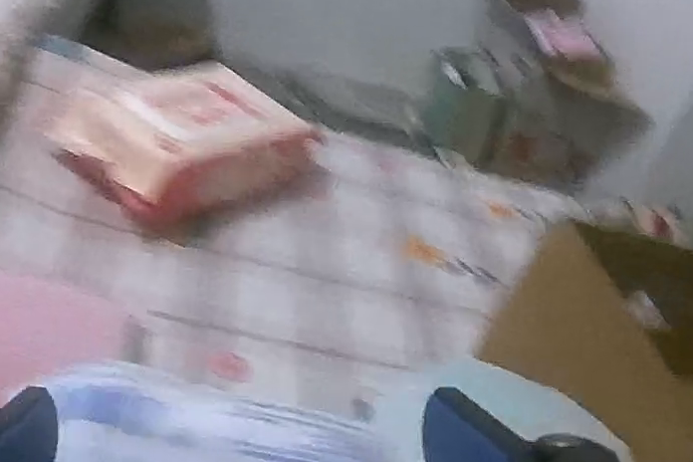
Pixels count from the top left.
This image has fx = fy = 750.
Where in the image do you see the pink-and-red wipes pack, and how far from the camera (in millimeters)? -> (194,136), 487 mm
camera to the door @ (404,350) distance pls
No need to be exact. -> No door in this image
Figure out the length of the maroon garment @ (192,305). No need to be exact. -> Not in frame
